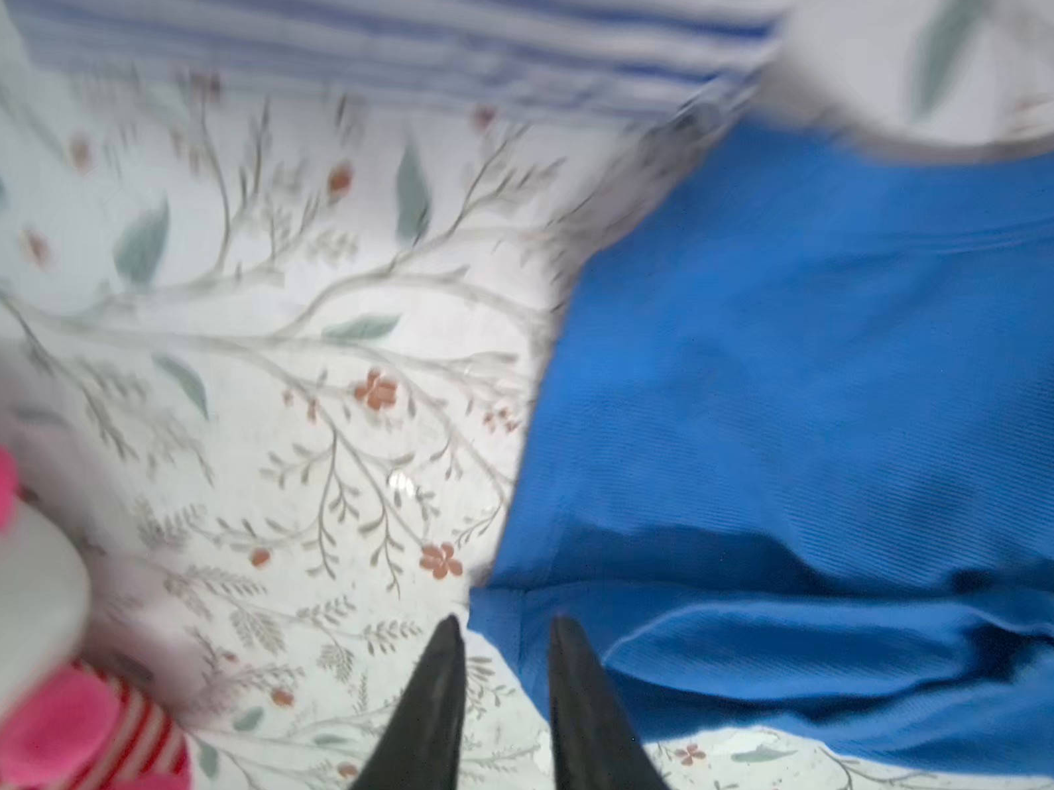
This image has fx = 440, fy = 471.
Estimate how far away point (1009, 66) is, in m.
0.130
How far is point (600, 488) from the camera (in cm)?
17.8
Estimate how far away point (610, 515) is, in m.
0.181
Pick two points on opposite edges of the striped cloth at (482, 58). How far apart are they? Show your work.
Real span ≈ 20.0 cm
Edges: (34, 58), (769, 58)
Span in the image = 769 - 34 = 735 px
